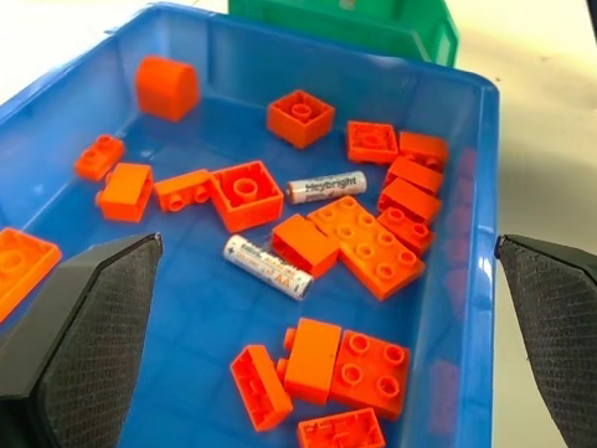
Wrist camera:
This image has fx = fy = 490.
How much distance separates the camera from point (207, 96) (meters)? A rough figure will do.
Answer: 0.35 m
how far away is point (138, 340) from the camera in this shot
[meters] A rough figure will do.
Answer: 0.09 m
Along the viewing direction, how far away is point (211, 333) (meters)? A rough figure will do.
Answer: 0.22 m
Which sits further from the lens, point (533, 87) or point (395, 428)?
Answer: Point (533, 87)
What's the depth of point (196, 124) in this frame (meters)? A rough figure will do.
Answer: 0.33 m
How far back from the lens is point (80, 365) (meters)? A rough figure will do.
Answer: 0.06 m
